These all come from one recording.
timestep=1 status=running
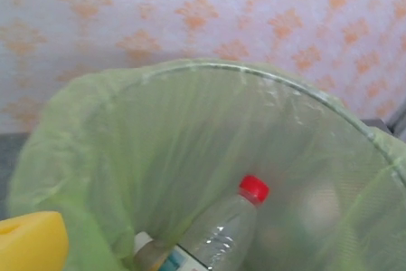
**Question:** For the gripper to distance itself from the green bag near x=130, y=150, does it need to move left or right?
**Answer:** Right

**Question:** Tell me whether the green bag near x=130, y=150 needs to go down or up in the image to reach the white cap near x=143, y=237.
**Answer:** Down

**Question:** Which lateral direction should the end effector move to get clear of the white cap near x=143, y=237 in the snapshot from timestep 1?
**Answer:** Right

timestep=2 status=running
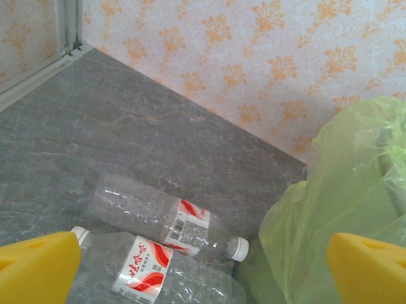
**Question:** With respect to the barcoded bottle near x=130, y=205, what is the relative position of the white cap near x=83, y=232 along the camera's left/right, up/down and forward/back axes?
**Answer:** 1.9 in to the left, then 1.1 in down, then 1.0 in back

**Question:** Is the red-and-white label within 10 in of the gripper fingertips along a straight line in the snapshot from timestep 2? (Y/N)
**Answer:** Y

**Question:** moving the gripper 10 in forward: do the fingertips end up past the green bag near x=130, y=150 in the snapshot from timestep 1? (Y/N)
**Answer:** Y

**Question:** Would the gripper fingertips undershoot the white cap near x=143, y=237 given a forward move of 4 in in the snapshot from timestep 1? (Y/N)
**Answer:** Y

